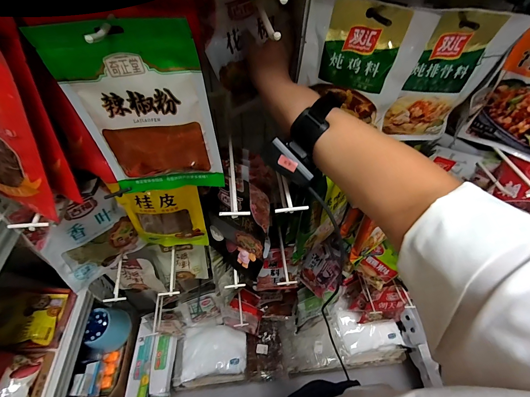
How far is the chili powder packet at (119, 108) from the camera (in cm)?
29.2
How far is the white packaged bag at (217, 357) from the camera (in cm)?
99.0
